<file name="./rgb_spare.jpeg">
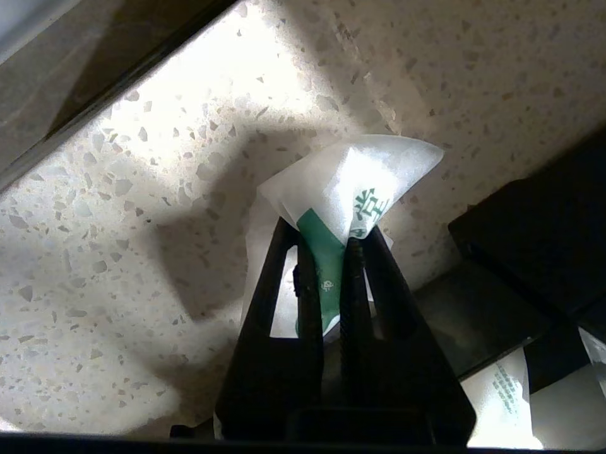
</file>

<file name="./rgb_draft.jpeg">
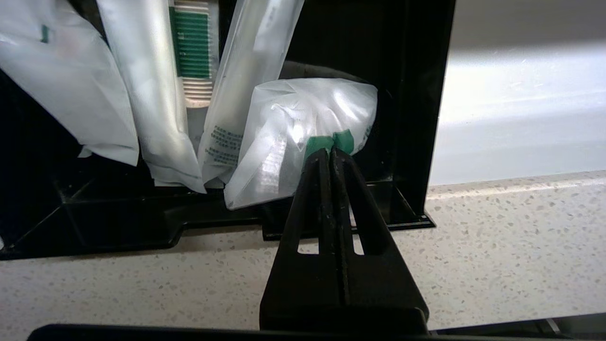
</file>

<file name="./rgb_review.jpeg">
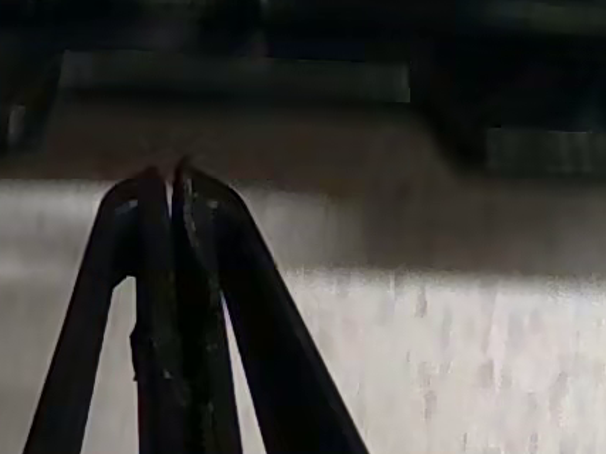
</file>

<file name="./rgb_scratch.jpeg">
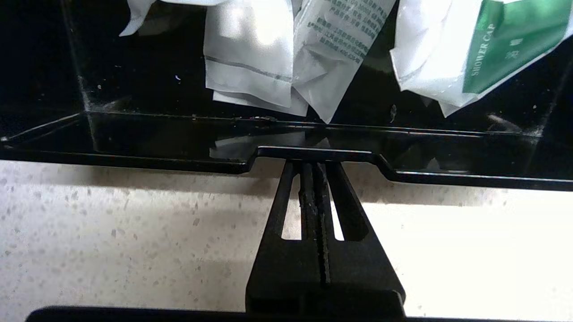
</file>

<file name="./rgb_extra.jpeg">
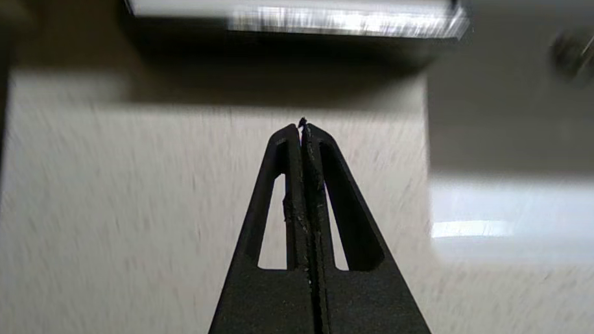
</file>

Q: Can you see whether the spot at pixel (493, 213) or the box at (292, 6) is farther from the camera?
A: Of the spot at pixel (493, 213) and the box at (292, 6), the one farther from the camera is the spot at pixel (493, 213).
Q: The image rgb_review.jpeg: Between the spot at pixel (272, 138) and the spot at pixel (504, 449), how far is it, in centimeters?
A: As the crow flies, the spot at pixel (504, 449) to the spot at pixel (272, 138) is 8.2 centimeters.
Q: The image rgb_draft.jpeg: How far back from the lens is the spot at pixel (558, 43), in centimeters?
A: The distance from the camera to the spot at pixel (558, 43) is 29.9 centimeters.
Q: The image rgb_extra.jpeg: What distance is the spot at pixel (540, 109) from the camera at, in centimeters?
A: The depth of the spot at pixel (540, 109) is 47.7 centimeters.
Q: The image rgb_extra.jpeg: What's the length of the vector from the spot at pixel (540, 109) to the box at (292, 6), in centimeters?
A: A straight line from the spot at pixel (540, 109) to the box at (292, 6) would be 35.0 centimeters long.
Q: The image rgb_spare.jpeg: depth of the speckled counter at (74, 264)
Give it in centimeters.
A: The speckled counter at (74, 264) has a depth from the camera of 12.9 centimeters.
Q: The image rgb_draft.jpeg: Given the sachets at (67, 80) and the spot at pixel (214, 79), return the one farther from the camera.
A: Of the sachets at (67, 80) and the spot at pixel (214, 79), the more remote from the camera is the spot at pixel (214, 79).
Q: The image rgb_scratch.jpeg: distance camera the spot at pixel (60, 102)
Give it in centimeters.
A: From where the picture was taken, the spot at pixel (60, 102) is about 13.9 centimeters away.
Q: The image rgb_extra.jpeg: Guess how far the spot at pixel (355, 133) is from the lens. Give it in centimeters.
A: The camera is separated from the spot at pixel (355, 133) by 32.0 centimeters.
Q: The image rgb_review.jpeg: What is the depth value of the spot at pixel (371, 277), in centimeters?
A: The spot at pixel (371, 277) appears at a camera distance of 16.8 centimeters.
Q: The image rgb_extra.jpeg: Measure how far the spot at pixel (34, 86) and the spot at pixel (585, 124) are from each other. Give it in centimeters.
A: From the spot at pixel (34, 86) to the spot at pixel (585, 124) it is 54.1 centimeters.
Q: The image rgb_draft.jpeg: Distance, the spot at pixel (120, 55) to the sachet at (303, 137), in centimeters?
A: The sachet at (303, 137) lies at a distance from the spot at pixel (120, 55) of about 8.4 centimeters.
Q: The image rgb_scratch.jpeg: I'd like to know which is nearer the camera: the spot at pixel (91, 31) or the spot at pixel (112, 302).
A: Between the spot at pixel (112, 302) and the spot at pixel (91, 31), the nearer to the camera turns out to be the spot at pixel (91, 31).
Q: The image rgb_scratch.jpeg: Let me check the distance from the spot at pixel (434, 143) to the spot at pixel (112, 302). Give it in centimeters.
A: The straight-line distance between the spot at pixel (434, 143) and the spot at pixel (112, 302) is 21.4 centimeters.
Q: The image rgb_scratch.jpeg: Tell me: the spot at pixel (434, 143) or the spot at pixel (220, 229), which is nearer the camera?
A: Between the spot at pixel (434, 143) and the spot at pixel (220, 229), the one that comes first in depth is the spot at pixel (434, 143).
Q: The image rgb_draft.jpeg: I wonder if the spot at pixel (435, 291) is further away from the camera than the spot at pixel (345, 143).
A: yes
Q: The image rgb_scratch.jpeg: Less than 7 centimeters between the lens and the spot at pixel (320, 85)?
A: no
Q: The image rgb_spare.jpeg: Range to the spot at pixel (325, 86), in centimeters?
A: The spot at pixel (325, 86) sits 12.5 centimeters from the camera.
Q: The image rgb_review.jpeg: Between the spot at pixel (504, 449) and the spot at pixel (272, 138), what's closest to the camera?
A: The spot at pixel (504, 449) and the spot at pixel (272, 138) differ in depth, and the closer of them is the spot at pixel (272, 138).
